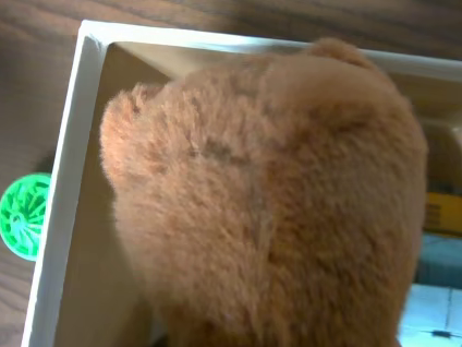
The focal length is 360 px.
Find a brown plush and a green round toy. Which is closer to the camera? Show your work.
Brown plush: pixel (266, 152), depth: about 6.3 cm
Green round toy: pixel (24, 199), depth: about 20.6 cm
Compare the depths: 6.3 < 20.6
Answer: brown plush
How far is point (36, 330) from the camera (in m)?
0.120
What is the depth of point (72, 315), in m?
0.132
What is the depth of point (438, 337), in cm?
12.4
